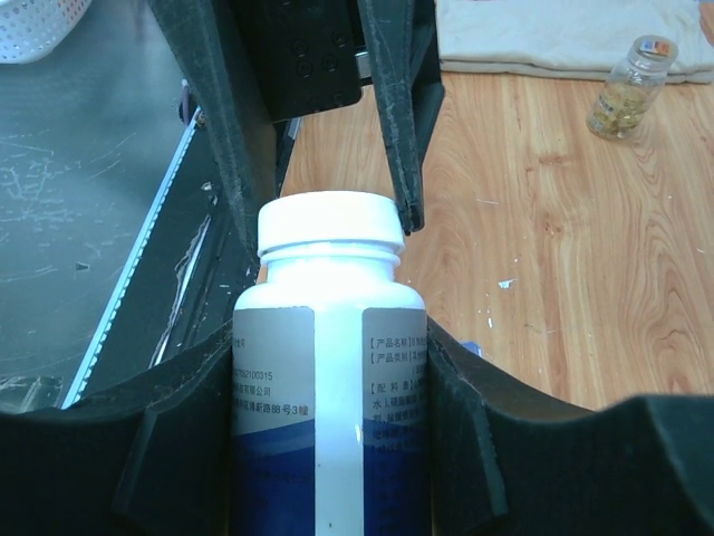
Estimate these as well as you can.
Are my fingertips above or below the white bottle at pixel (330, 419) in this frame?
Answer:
Above
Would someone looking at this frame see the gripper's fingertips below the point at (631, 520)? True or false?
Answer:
False
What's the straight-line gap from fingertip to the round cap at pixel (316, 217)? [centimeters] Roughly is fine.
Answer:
6cm
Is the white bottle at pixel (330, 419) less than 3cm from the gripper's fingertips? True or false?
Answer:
False
